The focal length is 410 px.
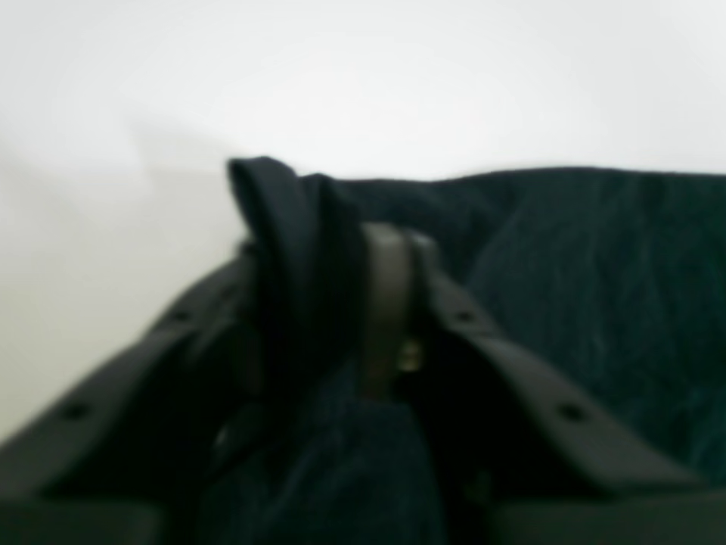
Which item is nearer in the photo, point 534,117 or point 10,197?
point 10,197

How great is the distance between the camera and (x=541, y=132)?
0.145 metres

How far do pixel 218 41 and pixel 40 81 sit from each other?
0.050 meters

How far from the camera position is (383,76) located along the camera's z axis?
0.431 ft

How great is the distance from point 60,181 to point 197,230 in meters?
0.039

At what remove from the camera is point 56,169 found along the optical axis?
106 mm

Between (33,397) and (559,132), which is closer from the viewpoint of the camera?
(33,397)

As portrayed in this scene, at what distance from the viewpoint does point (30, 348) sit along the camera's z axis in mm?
103

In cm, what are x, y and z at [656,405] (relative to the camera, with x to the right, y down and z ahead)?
(9.7, 4.4, 14.3)

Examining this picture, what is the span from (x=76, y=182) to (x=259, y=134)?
0.172 feet

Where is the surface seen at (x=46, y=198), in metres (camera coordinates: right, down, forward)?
(-0.087, -0.020, 0.105)

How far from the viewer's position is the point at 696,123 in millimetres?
158

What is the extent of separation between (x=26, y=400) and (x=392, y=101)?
0.136 metres

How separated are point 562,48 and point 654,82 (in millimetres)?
37

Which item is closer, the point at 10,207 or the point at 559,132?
the point at 10,207

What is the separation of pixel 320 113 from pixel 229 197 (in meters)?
0.038

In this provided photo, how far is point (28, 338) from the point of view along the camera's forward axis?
103 millimetres

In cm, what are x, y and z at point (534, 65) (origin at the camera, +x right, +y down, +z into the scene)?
(5.8, -7.0, 14.5)

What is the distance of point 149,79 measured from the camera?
0.373 feet

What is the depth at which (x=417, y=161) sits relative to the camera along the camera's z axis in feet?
0.434

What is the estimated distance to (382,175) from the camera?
0.425 ft
